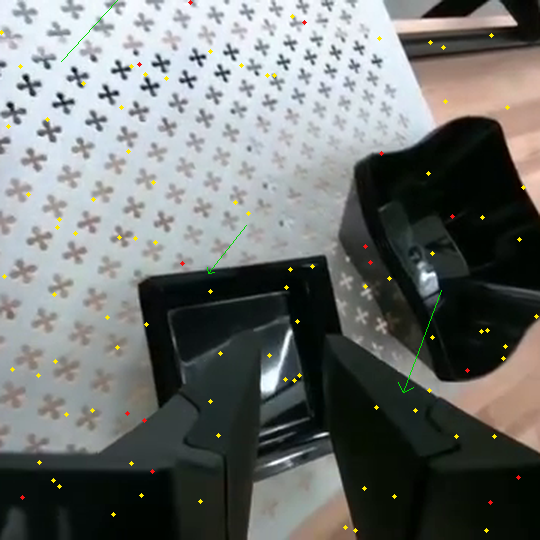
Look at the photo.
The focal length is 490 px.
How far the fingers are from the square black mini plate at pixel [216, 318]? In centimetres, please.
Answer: 4.0 cm
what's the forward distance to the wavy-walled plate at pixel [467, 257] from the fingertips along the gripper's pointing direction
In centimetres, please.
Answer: 11.5 cm
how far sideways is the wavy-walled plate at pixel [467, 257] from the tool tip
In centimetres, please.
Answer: right: 8.6 cm
